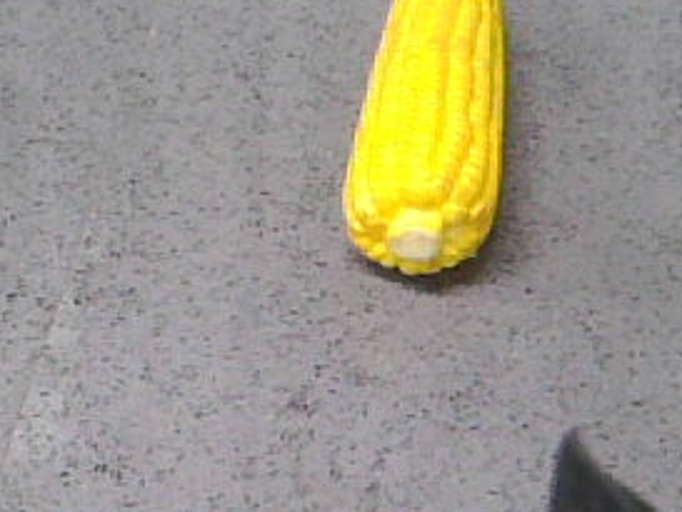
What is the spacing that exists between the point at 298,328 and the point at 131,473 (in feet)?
0.252

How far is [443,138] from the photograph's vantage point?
15.88 inches

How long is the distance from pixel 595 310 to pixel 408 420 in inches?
3.18

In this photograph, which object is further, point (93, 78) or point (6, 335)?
point (93, 78)

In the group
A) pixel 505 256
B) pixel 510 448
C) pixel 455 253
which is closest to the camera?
pixel 510 448

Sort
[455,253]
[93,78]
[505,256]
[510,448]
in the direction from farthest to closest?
[93,78] → [505,256] → [455,253] → [510,448]

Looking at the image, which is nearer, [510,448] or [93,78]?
[510,448]

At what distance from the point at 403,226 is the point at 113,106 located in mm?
142

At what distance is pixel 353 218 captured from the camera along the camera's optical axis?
403 mm

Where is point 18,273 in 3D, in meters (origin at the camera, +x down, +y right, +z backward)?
(0.006, -0.109, -0.409)

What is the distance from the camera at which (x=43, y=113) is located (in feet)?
1.533

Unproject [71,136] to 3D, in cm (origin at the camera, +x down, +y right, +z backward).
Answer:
(-4.6, -10.2, -45.9)

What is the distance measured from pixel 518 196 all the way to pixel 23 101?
0.632 ft

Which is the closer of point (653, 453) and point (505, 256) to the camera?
point (653, 453)

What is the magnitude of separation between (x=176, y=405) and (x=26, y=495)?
0.054 metres

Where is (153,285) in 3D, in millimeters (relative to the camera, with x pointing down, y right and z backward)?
(10, -63, -411)

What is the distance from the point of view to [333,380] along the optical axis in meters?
0.389

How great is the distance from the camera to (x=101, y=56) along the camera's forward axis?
0.495 meters

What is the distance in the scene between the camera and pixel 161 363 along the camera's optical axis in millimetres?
389

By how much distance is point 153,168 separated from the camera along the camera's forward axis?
0.451 metres

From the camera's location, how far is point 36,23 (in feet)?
1.663

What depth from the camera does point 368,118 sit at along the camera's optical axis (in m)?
0.426

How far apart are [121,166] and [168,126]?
29 millimetres
